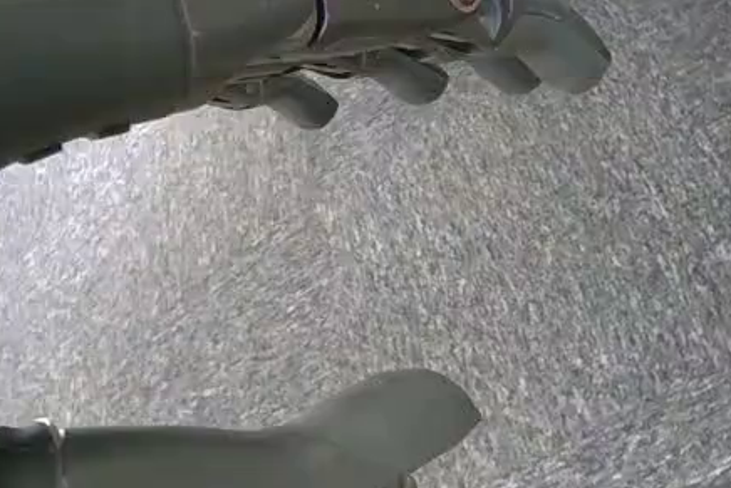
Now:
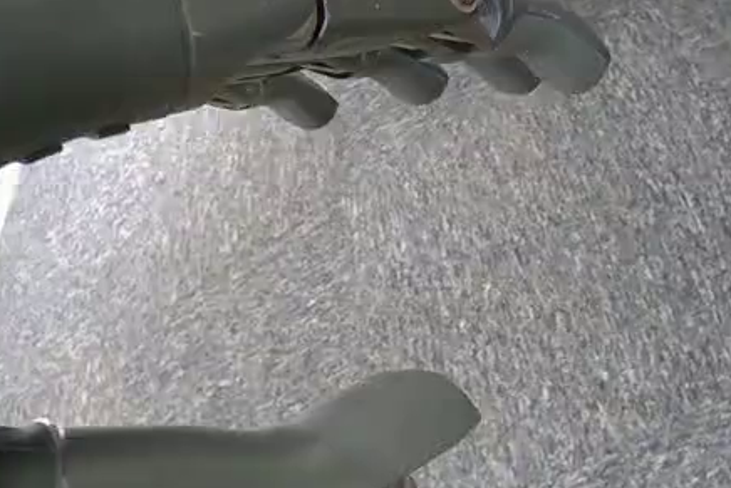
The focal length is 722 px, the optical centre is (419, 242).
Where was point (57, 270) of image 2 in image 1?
[36, 292]
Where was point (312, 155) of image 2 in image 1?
[286, 164]
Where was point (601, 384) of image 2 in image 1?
[575, 371]
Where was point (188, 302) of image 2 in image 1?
[169, 315]
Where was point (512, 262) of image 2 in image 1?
[485, 257]
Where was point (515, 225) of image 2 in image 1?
[486, 221]
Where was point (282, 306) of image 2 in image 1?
[263, 313]
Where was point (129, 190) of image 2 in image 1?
[106, 207]
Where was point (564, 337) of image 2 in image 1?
[538, 328]
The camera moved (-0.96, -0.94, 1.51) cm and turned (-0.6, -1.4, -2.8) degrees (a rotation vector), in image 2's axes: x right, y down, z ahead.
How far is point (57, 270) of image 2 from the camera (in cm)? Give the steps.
Same point in image 1: (36, 292)
Lens distortion: small
With the camera's turn undone = (36, 292) rotated by (0.6, 1.4, 2.8) degrees = (57, 266)
Parallax in y = 266 - 270 = -4 px, too small to triangulate
Depth ≈ 138.0 cm
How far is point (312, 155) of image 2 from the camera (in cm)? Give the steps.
Same point in image 1: (286, 164)
Lens distortion: small
With the camera's turn undone = (286, 164) rotated by (0.6, 1.4, 2.8) degrees = (308, 151)
Parallax in x = 308 - 312 = -4 px, too small to triangulate
Depth ≈ 110.1 cm
